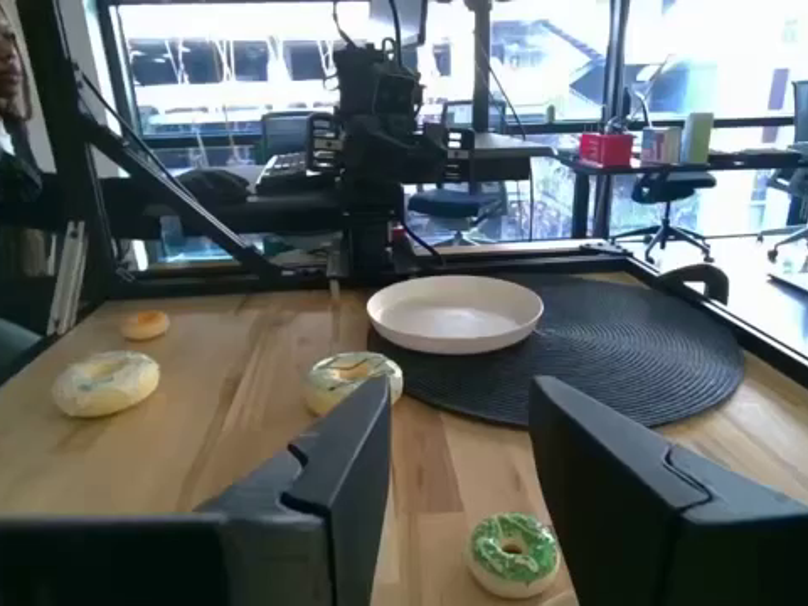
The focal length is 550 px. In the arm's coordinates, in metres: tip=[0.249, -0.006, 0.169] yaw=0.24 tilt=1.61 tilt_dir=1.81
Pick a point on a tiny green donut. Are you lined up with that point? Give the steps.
Tiny green donut: pixel (514, 551)
Spot straight below the gripper: below the picture
Offset right in the picture ~ 0.032 m
Offset up in the picture ~ 0.136 m
Picture right, in the arm's axes = (cos(yaw), sin(yaw)) = (cos(0.24), sin(0.24)) = (0.971, 0.238)
Picture up, in the arm's axes = (-sin(yaw), cos(yaw)) = (-0.238, 0.971)
Move = offset right * picture right + offset up * picture up = 0.032 * (0.971, 0.238) + 0.136 * (-0.238, 0.971) = (-0.001, 0.140) m
Goal = tip + move = (0.249, -0.006) + (-0.001, 0.140) = (0.248, 0.134) m
Distance to move = sqrt((-0.001)**2 + 0.140**2) = 0.140 m
Lined up (within 0.02 m)? 0.140 >= 0.02, so no
